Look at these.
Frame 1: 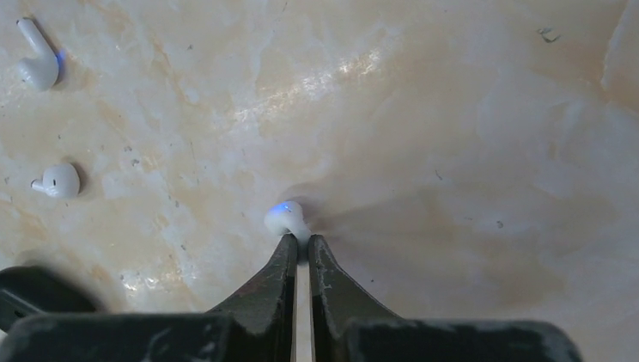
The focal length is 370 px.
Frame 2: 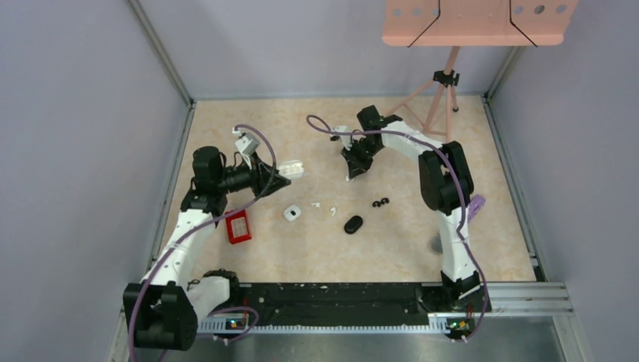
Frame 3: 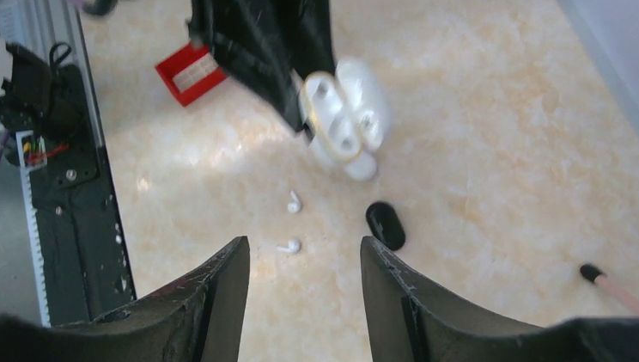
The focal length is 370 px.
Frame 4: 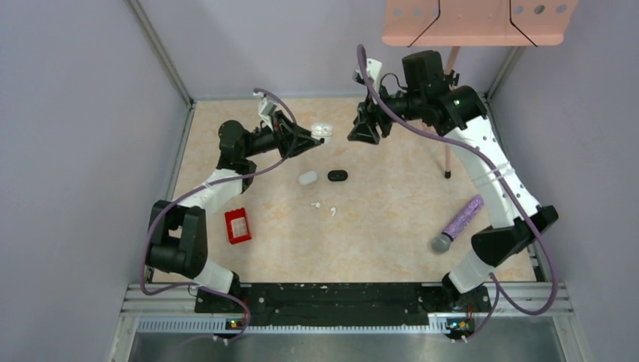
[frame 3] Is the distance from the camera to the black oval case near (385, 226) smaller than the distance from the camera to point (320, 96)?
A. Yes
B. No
B. No
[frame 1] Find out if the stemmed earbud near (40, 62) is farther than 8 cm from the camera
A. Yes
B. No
A. Yes
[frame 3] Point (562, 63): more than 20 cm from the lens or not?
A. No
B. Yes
B. Yes
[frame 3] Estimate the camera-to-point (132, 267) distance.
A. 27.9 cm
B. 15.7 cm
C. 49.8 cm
C. 49.8 cm
